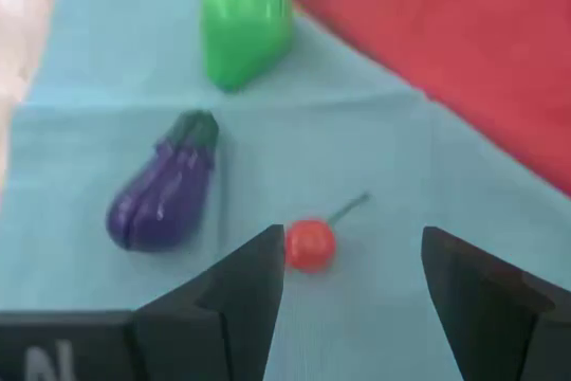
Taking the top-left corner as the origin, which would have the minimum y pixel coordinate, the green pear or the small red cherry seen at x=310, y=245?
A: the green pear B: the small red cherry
A
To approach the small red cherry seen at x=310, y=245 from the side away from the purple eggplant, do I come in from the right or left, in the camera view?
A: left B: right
B
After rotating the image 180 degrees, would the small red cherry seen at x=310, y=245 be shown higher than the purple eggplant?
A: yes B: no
A
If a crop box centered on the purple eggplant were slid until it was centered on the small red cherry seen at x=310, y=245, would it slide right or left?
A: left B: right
B
